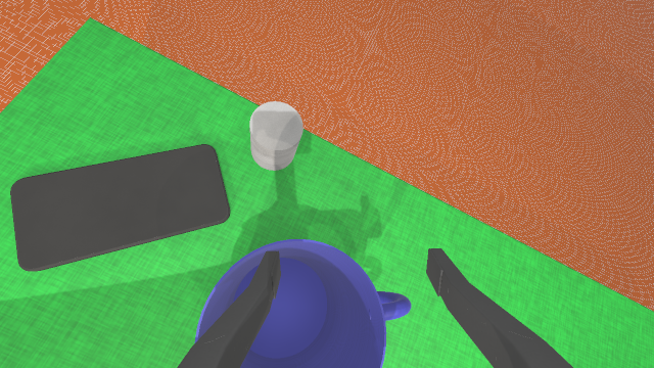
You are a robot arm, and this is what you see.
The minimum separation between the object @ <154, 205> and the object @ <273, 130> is 3.1 centimetres.
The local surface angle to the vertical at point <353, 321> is 5 degrees.
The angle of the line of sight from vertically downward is 19 degrees.
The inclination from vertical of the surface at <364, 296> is 3 degrees.
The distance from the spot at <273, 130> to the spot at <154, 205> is 11.9 centimetres.
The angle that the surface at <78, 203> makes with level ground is 0 degrees.
